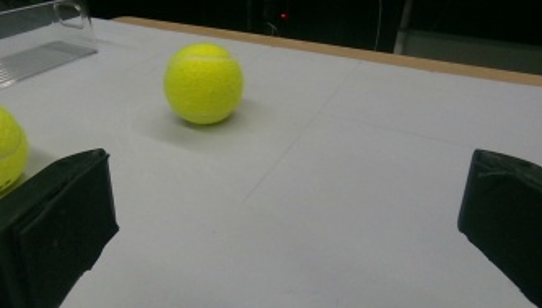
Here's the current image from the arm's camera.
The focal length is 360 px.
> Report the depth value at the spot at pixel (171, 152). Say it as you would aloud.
eleven inches
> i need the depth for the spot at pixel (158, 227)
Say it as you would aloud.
eight inches
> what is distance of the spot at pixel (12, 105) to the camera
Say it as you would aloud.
thirteen inches
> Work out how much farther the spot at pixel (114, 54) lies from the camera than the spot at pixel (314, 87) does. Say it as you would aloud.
three inches
